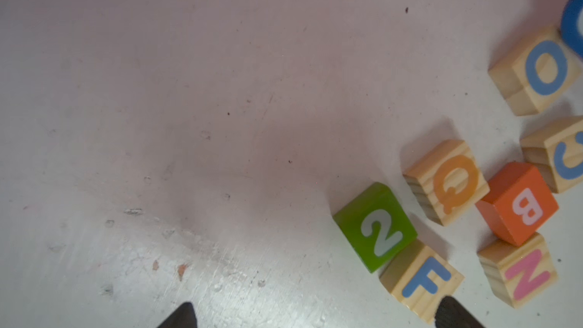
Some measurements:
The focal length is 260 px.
The depth at the blue letter near (549, 47) is 5.0 inches.
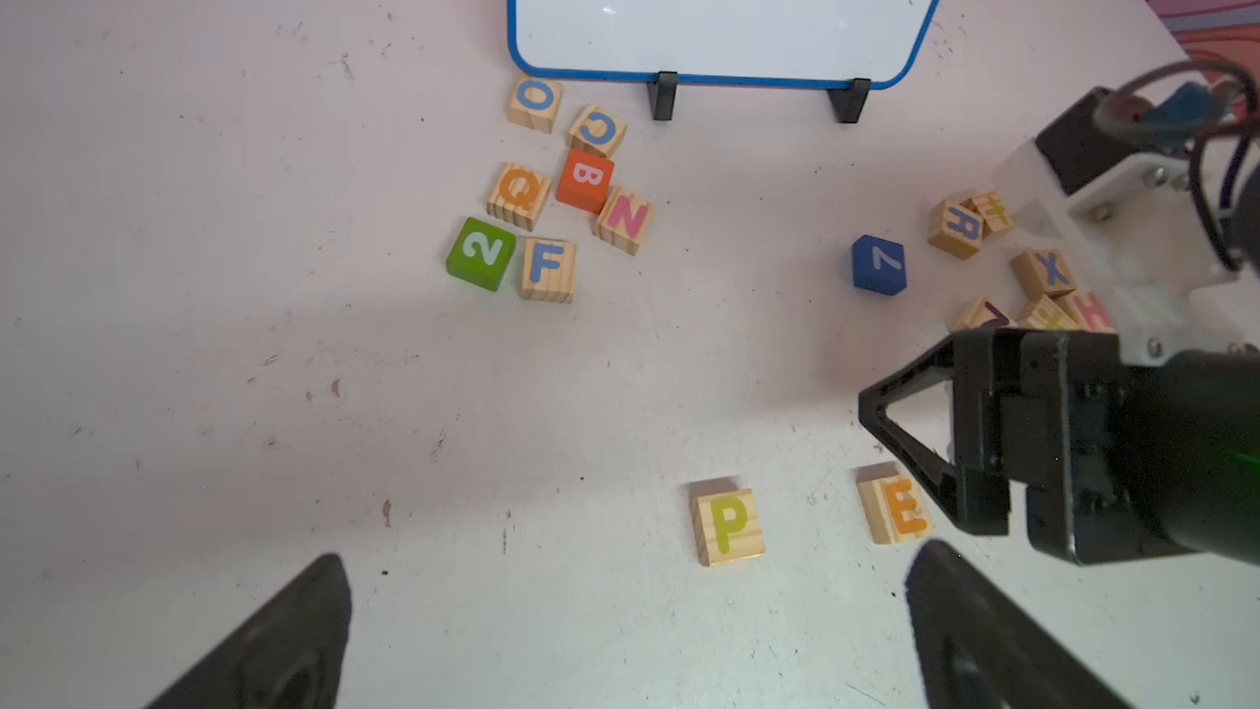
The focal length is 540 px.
The depth at the whiteboard near (618, 12) is 13.5 inches.
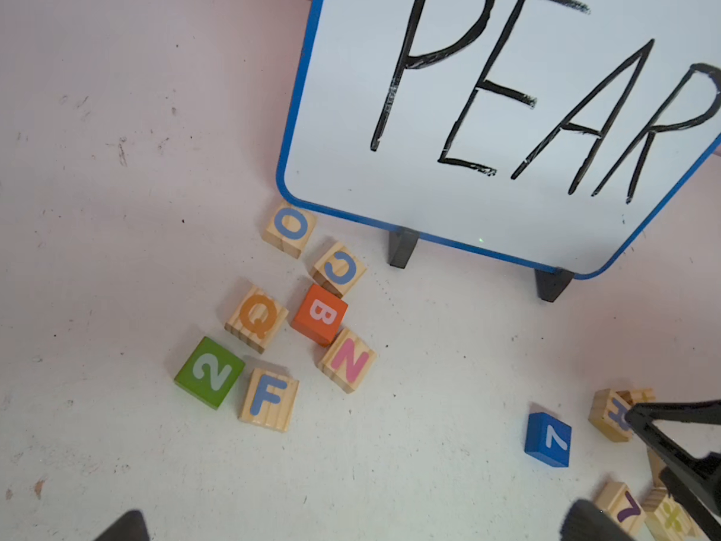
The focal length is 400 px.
The depth at the block near (213, 367) is 9.3 inches.
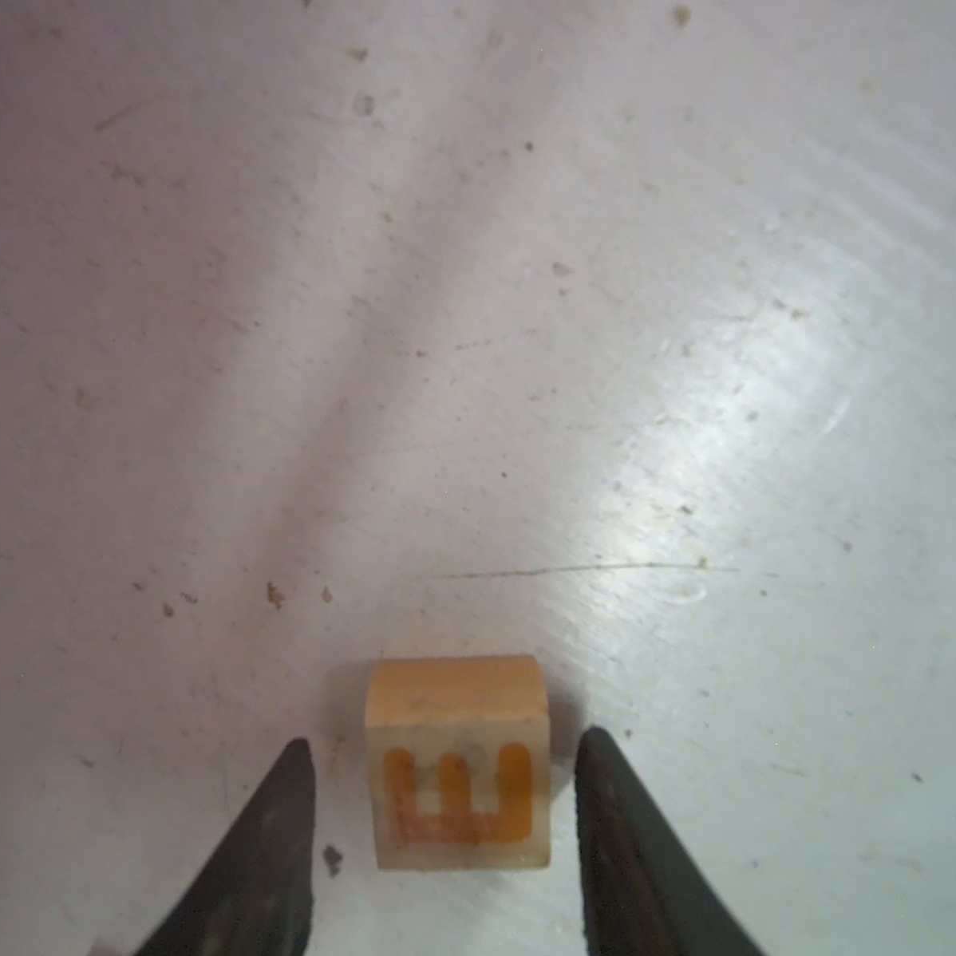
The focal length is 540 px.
The depth at the block near (456, 716) is 3.3 inches.
